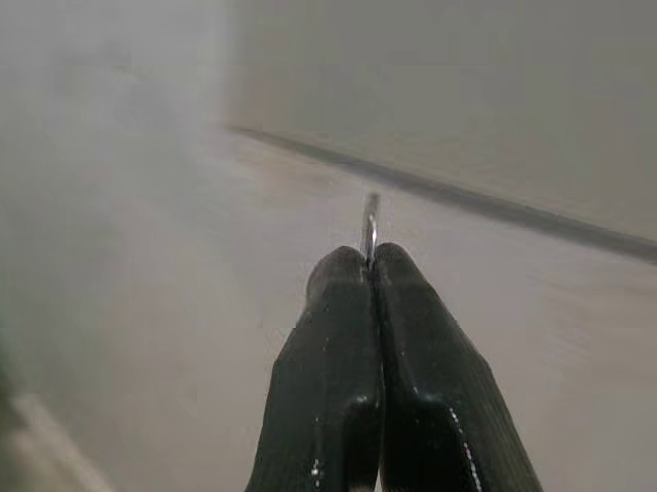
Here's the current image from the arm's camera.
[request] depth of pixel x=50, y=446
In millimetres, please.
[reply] 882 mm
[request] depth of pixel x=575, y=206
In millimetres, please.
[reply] 208 mm
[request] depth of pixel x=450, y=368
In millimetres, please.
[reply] 61 mm
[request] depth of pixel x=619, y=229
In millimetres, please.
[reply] 200 mm
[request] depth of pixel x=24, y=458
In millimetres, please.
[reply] 866 mm
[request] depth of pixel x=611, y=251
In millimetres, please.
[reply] 205 mm
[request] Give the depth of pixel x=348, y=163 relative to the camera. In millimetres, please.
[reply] 272 mm
